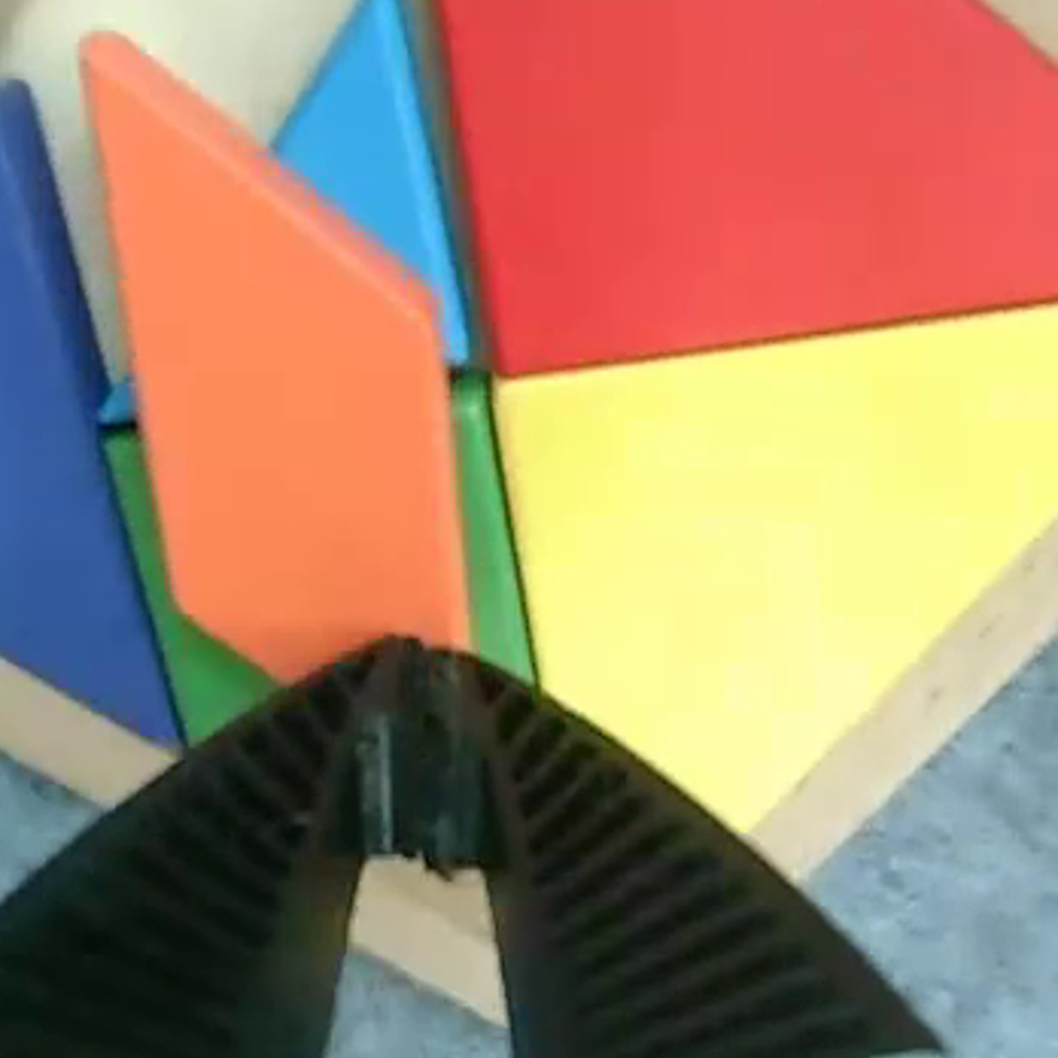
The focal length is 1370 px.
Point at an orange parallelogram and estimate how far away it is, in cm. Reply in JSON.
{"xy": [284, 390], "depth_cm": 11.8}
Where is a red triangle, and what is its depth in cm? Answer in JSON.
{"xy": [725, 56], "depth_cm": 11.2}
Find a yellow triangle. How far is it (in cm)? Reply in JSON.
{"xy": [816, 515], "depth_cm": 12.6}
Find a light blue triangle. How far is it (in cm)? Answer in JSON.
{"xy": [384, 117], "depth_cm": 11.4}
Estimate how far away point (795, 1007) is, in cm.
8.5
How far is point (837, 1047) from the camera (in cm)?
8.2
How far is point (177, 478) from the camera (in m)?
0.122
